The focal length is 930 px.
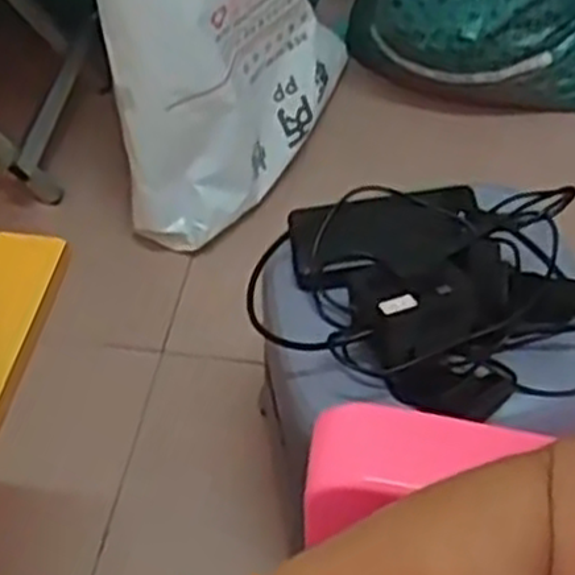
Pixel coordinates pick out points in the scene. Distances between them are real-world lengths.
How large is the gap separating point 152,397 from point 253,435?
12.9cm

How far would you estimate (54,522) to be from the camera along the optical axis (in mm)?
946

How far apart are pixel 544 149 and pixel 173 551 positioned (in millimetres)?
715

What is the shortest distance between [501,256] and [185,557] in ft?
1.487

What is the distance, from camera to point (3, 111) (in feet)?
3.911

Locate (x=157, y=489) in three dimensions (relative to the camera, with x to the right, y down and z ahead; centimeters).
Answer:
(-14.0, 21.8, 98.5)

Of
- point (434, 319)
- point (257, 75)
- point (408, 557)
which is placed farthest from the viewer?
point (257, 75)

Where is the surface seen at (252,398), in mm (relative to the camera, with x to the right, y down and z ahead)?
(-40, 129, 1061)

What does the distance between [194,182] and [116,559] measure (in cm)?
44.2

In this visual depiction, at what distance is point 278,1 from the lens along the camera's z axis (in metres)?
1.097

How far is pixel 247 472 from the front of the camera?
98.5 cm

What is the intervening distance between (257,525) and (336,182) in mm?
499

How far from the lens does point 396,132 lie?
50.24 inches

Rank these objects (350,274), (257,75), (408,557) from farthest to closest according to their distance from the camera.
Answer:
(257,75), (350,274), (408,557)

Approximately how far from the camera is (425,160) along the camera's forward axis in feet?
4.231

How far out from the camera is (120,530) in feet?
3.131

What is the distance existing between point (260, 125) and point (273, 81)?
53 mm

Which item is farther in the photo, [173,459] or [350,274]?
[173,459]

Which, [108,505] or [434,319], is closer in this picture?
[434,319]

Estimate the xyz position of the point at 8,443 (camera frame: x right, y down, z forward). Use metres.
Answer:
(-0.299, 0.168, 0.986)

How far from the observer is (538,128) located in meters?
1.240

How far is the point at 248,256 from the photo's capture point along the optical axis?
1179 mm

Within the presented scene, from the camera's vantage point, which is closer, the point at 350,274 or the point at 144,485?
the point at 350,274
